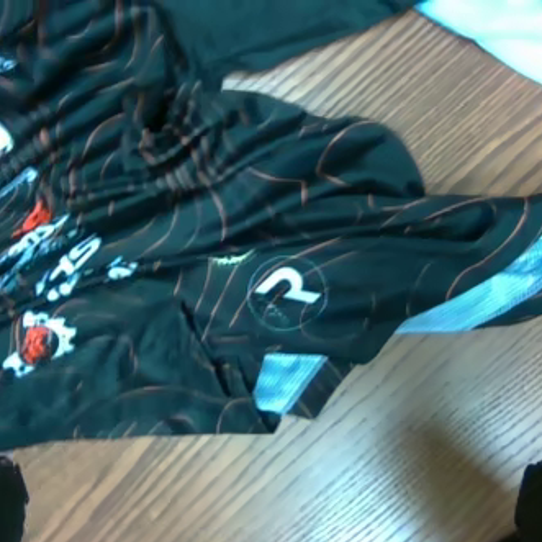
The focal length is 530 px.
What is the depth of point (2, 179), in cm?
31.7
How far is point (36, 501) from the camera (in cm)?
35.3
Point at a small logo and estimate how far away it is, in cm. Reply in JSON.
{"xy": [287, 280], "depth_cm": 30.8}
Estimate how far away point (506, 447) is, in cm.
33.6
